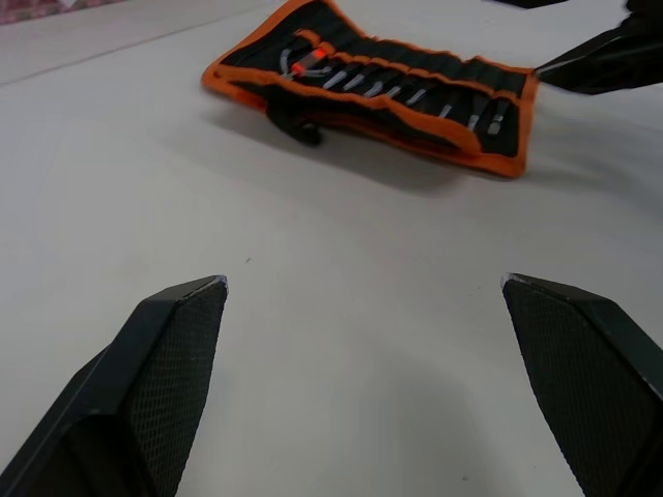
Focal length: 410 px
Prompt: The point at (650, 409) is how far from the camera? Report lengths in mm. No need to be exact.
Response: 56 mm

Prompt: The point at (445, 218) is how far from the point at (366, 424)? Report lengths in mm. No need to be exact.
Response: 99 mm

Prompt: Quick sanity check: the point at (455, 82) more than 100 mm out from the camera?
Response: Yes

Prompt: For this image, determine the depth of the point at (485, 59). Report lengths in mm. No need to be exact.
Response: 308 mm

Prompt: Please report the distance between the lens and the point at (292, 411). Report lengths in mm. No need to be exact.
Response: 110 mm

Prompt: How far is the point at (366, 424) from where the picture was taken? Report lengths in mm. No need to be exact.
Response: 110 mm

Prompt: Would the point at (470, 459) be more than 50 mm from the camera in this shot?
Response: Yes

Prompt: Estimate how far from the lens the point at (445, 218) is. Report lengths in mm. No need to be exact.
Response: 177 mm

